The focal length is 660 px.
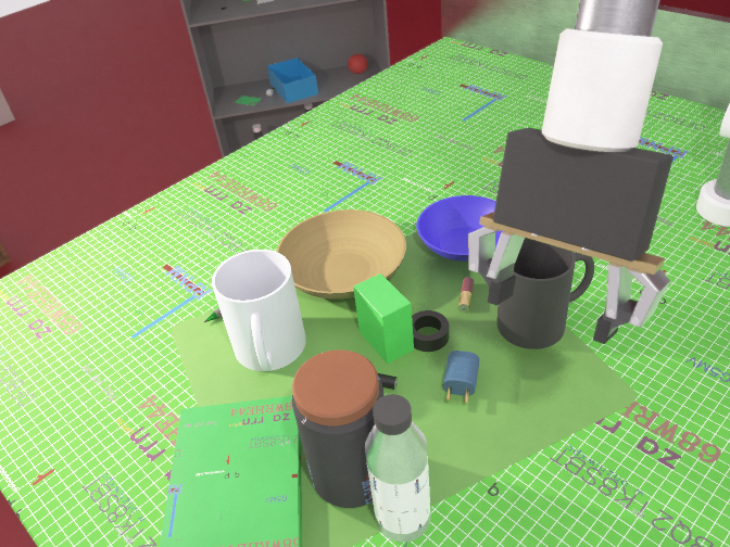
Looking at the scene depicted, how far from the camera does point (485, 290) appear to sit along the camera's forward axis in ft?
2.775

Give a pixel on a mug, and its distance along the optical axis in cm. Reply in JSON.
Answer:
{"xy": [261, 313], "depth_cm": 71.6}

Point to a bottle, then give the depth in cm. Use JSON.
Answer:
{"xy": [398, 470], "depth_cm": 53.1}

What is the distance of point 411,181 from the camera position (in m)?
1.046

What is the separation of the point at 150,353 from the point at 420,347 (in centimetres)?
33.3

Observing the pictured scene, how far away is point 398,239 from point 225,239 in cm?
26.6

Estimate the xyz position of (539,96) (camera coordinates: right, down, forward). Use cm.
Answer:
(31.8, -32.4, 121.6)

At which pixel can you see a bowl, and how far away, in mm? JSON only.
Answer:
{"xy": [341, 251], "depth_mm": 925}

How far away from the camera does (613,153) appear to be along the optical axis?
389 millimetres

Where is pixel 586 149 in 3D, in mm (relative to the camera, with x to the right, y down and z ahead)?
(129, -72, 388)

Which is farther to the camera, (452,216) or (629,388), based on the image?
(452,216)

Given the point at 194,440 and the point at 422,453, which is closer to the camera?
the point at 422,453

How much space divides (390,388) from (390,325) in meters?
0.070

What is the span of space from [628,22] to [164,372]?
2.057 ft

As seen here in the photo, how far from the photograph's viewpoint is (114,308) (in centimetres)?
88.4

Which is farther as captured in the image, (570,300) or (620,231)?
(570,300)

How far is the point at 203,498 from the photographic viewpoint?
2.093ft

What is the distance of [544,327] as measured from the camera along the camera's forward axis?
742mm

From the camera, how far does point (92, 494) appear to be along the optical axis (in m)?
0.674

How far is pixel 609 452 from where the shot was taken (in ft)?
2.158
